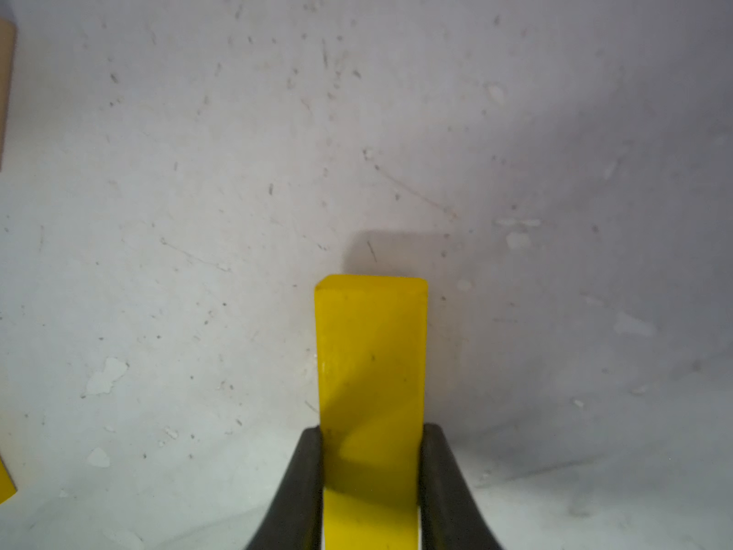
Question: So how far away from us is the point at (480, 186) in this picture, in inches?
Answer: 3.4 inches from the camera.

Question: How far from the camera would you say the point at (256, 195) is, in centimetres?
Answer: Somewhere near 10.3 centimetres.

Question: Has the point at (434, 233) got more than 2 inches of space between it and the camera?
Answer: yes

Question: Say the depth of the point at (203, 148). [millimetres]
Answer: That's 105 millimetres.

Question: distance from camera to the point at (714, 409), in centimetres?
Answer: Depth: 8.1 centimetres.

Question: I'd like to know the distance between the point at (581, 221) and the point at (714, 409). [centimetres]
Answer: Estimated: 5.8 centimetres.

